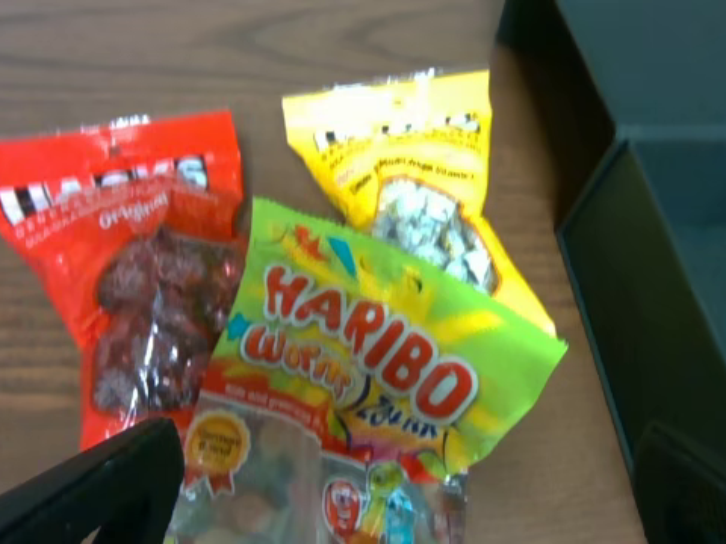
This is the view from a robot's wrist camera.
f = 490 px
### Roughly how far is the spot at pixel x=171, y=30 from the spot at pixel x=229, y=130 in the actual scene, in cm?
15.4 cm.

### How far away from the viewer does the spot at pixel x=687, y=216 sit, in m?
0.267 m.

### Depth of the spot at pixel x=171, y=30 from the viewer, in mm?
358 mm.

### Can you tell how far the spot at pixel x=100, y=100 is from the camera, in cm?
32.2 cm.

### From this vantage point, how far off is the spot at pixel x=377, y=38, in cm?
36.6 cm.

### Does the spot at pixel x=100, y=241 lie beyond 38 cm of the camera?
No.

